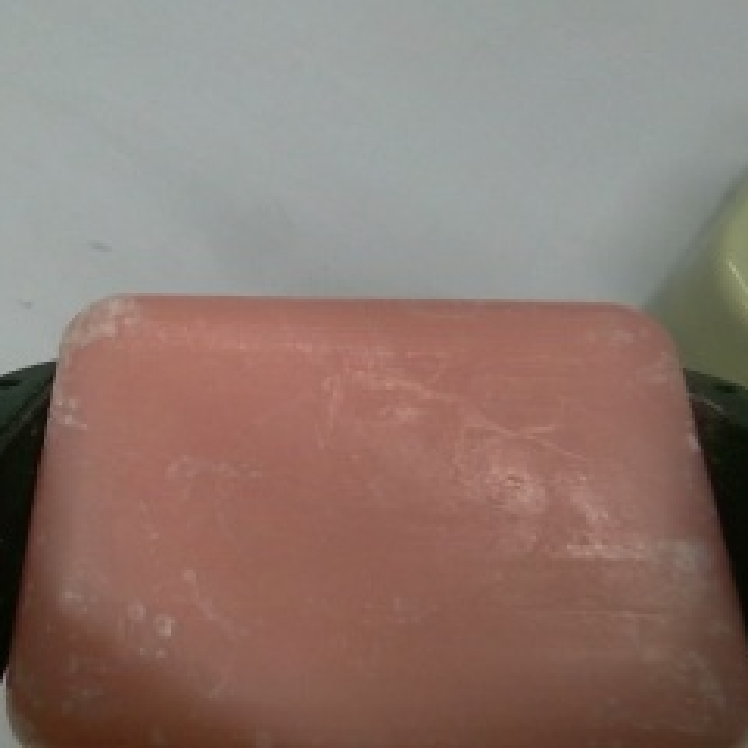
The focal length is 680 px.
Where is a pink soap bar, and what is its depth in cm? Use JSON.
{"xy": [375, 543], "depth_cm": 6.7}
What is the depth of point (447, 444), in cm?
7.1
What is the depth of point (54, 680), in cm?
6.3
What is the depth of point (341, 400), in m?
0.074
